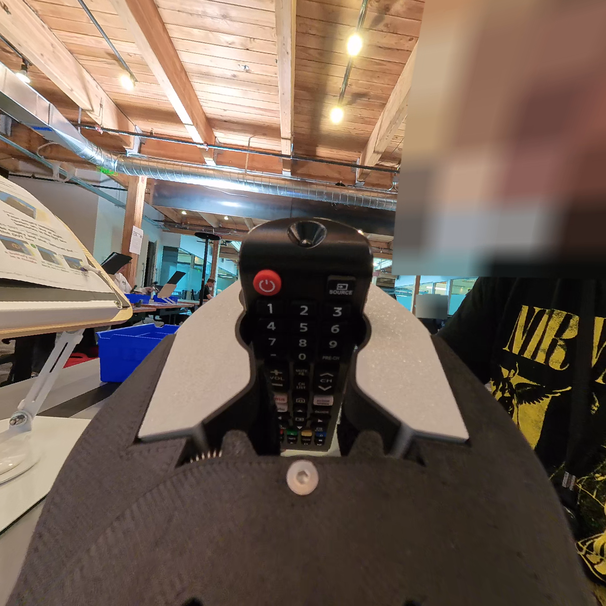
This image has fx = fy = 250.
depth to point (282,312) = 3.8 inches
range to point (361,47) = 95.0 inches
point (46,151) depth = 159.7 inches
